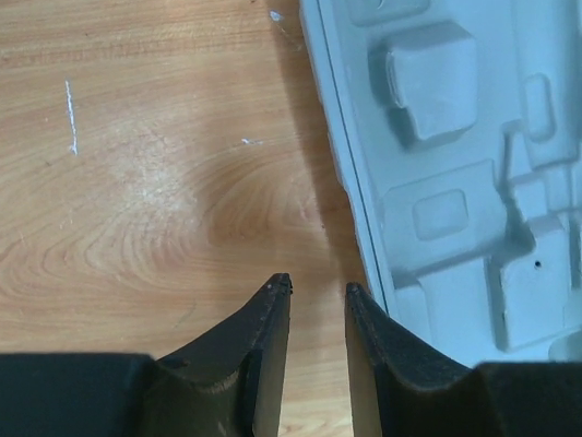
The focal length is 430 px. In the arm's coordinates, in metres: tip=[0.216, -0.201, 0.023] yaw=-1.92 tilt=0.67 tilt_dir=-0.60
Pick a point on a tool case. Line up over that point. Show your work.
Tool case: at (470, 85)
Going straight down, the gripper lands at: (310, 279)
Offset right in the image ≈ 0.047 m
Offset up in the image ≈ 0.068 m
Image right, in the arm's axes = (cos(yaw), sin(yaw)) = (cos(-1.92), sin(-1.92)) = (-0.342, -0.940)
Image up, in the arm's axes = (-sin(yaw), cos(yaw)) = (0.940, -0.342)
Move = offset right * image right + offset up * image up = 0.047 * (-0.342, -0.940) + 0.068 * (0.940, -0.342) = (0.048, -0.067) m
Target = tip + move = (0.216, -0.201) + (0.048, -0.067) = (0.264, -0.268) m
Length of the move = sqrt(0.048^2 + (-0.067)^2) = 0.082 m
Lined up already (within 0.02 m)? 0.082 >= 0.02, so no
